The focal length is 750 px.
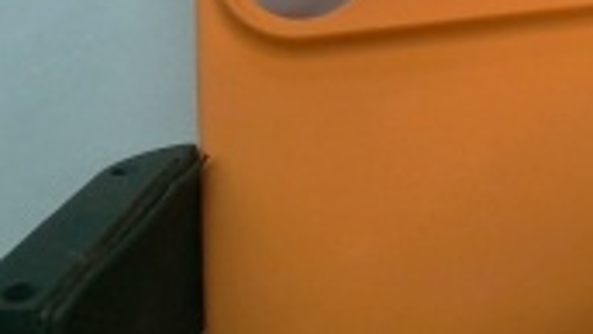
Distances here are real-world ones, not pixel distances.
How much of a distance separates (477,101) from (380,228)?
0.061 ft

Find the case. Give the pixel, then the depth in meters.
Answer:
(501, 249), 0.081 meters

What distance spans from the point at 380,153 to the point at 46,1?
0.073 m

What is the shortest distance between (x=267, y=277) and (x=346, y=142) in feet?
0.058

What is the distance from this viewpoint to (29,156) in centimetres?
12.3

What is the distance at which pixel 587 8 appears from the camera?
0.276 ft

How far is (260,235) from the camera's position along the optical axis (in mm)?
87

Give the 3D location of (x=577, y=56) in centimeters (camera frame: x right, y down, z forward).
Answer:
(3.3, -1.3, 8.4)

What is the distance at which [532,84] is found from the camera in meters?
0.084

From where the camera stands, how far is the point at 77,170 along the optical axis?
121 mm

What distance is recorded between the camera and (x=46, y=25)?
130mm

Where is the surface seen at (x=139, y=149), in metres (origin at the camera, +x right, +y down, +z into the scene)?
(-0.023, -0.003, 0.121)

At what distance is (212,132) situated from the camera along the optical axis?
0.298ft

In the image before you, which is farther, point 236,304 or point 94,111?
point 94,111

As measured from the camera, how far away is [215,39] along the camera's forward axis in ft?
0.305

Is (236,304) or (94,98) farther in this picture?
(94,98)
